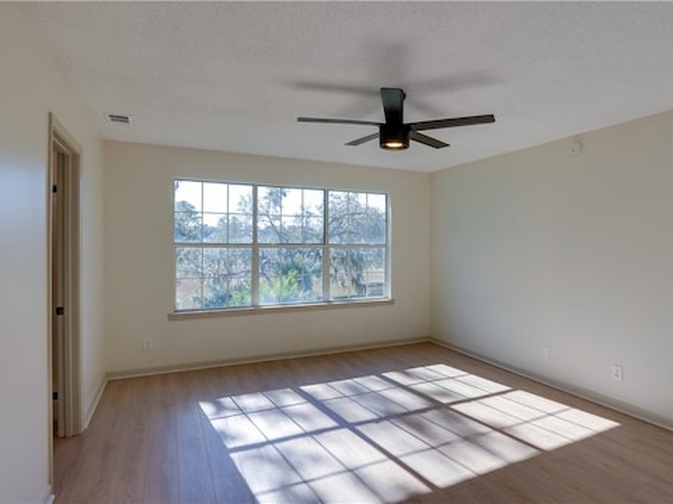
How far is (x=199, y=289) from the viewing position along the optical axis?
187 inches

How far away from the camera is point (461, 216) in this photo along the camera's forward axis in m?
5.18

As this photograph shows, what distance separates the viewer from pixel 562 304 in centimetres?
386

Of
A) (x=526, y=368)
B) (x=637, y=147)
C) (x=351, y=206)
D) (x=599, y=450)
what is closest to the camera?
(x=599, y=450)

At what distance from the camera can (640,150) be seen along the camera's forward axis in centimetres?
315

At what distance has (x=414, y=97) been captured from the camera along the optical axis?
2866mm

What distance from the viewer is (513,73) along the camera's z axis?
245 centimetres

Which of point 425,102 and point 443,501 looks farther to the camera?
point 425,102

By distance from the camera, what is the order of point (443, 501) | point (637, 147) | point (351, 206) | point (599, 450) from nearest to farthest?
point (443, 501) < point (599, 450) < point (637, 147) < point (351, 206)

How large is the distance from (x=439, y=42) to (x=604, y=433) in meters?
2.90

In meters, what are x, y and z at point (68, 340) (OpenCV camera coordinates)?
(-1.86, 0.62, 3.11)

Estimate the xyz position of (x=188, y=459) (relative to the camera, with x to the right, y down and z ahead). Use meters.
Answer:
(-0.93, 1.32, 2.76)

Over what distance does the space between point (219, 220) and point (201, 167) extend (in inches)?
23.7

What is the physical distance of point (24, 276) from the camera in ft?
6.68

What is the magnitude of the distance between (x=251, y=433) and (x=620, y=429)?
2.72m

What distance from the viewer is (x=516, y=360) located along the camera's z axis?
14.3 ft

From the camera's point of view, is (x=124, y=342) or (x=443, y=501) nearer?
(x=443, y=501)

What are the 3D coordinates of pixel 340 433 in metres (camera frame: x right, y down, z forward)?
(0.03, 1.32, 3.06)

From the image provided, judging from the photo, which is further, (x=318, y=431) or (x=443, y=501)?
(x=318, y=431)

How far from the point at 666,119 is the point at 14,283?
413 centimetres

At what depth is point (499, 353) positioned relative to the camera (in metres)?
4.60

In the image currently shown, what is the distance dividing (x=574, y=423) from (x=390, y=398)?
1.48m

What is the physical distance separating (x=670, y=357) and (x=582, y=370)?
2.59ft
